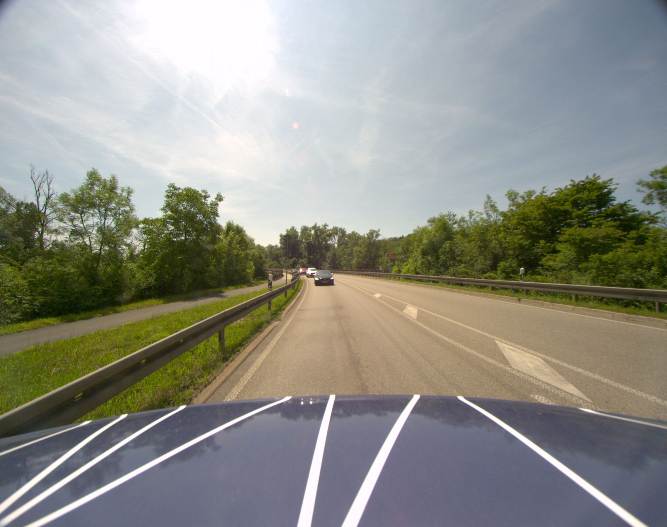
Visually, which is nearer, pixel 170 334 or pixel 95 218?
pixel 170 334

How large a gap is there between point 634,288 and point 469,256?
32.1ft

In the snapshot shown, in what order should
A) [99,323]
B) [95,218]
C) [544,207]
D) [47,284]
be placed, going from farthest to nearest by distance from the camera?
1. [544,207]
2. [95,218]
3. [47,284]
4. [99,323]

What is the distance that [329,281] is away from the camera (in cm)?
2256

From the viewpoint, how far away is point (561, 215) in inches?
532

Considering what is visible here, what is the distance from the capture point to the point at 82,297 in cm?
973

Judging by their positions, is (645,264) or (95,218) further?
(95,218)

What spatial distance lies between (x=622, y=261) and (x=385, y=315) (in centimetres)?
883

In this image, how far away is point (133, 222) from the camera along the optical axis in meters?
13.1

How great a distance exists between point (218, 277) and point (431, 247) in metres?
18.0

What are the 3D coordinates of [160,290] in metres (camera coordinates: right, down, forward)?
(-9.92, 1.57, 14.21)

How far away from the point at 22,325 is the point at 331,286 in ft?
56.6

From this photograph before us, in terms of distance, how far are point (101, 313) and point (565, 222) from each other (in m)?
23.1

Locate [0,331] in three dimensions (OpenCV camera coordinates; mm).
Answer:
(-9573, 1971, 7072)

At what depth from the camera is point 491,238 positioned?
19982 mm

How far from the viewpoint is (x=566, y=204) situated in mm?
13992

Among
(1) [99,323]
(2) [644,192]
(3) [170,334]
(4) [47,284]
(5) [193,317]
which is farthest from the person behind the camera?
(2) [644,192]

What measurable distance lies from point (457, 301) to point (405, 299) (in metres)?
2.30

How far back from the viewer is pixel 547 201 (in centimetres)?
1380

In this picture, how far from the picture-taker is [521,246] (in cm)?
1450

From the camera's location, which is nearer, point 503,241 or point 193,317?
point 193,317

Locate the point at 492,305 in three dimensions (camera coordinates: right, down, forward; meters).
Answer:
(6.37, 1.70, 9.98)

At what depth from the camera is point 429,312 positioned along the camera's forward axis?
348 inches
